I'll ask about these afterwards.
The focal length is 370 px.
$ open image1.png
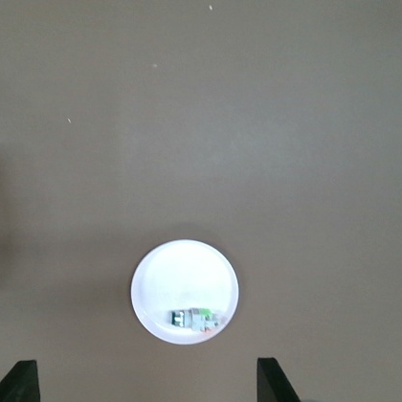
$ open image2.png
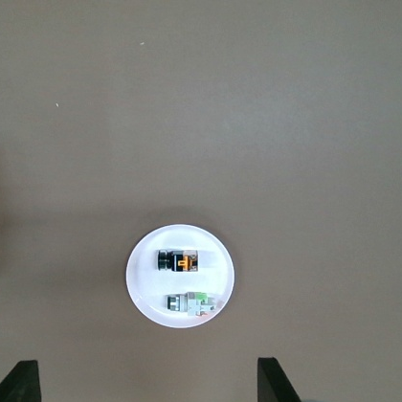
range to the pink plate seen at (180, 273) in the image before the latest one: 646mm
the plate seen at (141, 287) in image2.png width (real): 186mm
